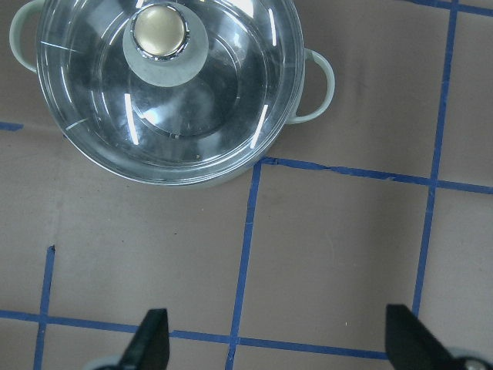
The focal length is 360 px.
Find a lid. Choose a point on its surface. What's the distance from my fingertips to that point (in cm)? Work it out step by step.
Where the fingertips would meet: pixel (274, 314), depth ≈ 16.0 cm
Lid: pixel (172, 92), depth ≈ 41.6 cm
Ahead = object depth - fingertip depth = 41.6 - 16.0 = 25.6 cm
Right of the fingertips ≈ -10.0 cm
Down from the fingertips ≈ -16.5 cm
Distance = √(ahead² + right² + down²) = √(25.6² + (-10.0)² + (-16.5)²) = 32.1 cm
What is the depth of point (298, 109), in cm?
46.3
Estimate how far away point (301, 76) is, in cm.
34.0
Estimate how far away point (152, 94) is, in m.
0.406
